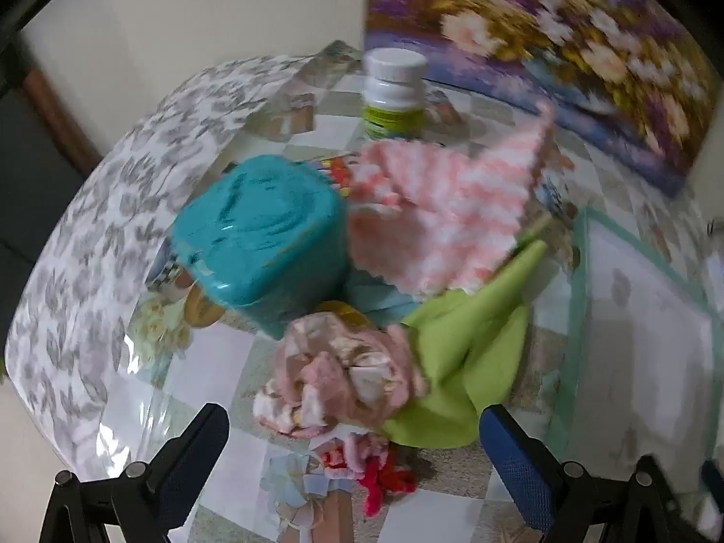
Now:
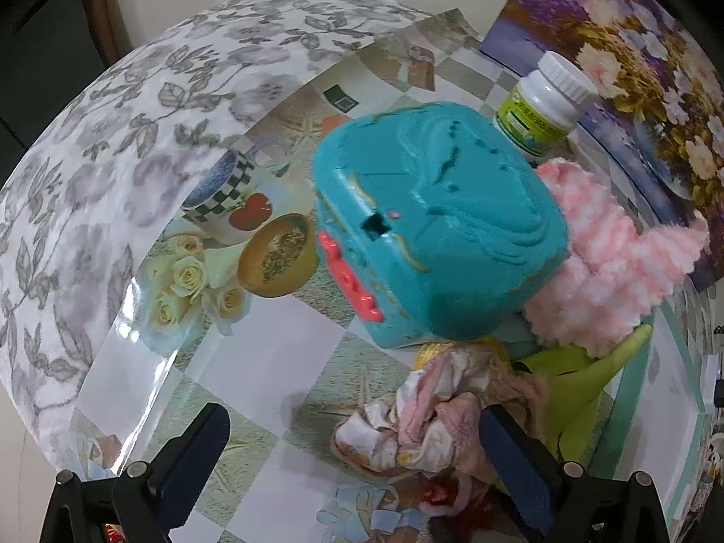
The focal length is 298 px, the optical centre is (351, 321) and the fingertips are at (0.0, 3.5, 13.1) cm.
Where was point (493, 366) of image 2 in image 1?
[332, 326]
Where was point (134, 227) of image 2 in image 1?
[121, 305]
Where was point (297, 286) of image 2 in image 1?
[221, 314]
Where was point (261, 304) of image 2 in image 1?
[200, 333]
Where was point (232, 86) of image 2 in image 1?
[166, 187]
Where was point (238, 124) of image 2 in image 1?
[172, 216]
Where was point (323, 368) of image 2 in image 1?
[244, 366]
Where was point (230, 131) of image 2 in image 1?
[168, 222]
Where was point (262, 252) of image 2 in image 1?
[196, 299]
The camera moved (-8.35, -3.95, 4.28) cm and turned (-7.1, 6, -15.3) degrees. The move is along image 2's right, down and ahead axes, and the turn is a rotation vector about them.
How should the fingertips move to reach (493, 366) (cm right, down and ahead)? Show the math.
Same point in image 1: (332, 326)
Lens distortion: small
Corrected for the turn = (332, 326) rotated by (7.1, -6, 15.3) degrees = (305, 280)
Disparity in x = 305 − 493 = -188 px
Pixels from centre = 305 − 351 = -46 px
Depth = (focal length × move right − pixels from centre × move ahead) ÷ disparity = (298 × (-8.35) − (-46) × 4.28) ÷ (-188) = (-2488.3 − (-196.88)) ÷ (-188) = -2291.42 ÷ (-188) = 12.2 cm
Right of the camera ≈ 6.3 cm
Down from the camera ≈ 2.0 cm
Offset = (right, down, depth) − fingertips = (6.3, 2.0, 12.2) − (0.0, 3.5, 13.1) = (6.3, -1.5, -0.9) cm
If I closed now, would that point be between the fingertips? no
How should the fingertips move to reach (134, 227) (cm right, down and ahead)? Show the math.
Same point in image 1: (121, 305)
Lens distortion: too large to triangulate
Depth by eye ≈ 14.5 cm
Right of the camera ≈ -13.9 cm
Down from the camera ≈ -6.0 cm
Offset = (right, down, depth) − fingertips = (-13.9, -6.0, 14.5) − (0.0, 3.5, 13.1) = (-13.9, -9.5, 1.4) cm
If I closed now, would that point be between the fingertips? no
